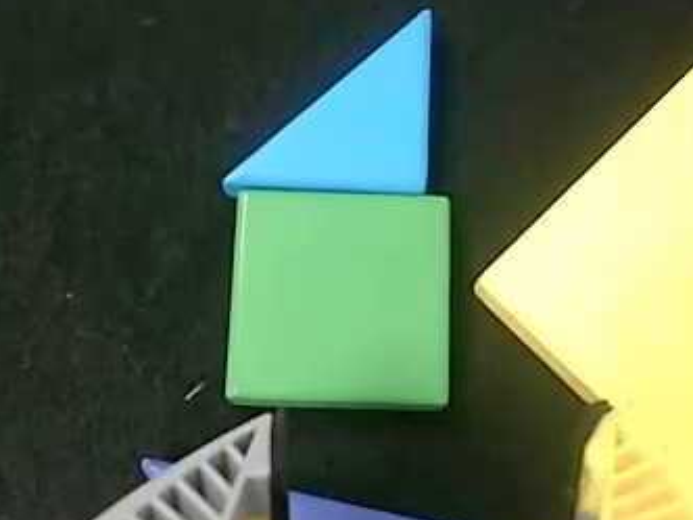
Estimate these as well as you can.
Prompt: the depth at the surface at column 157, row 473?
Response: Approx. 154 millimeters.

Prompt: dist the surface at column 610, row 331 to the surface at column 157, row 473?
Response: Approx. 77 millimeters.

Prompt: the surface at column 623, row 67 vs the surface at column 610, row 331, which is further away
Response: The surface at column 623, row 67.

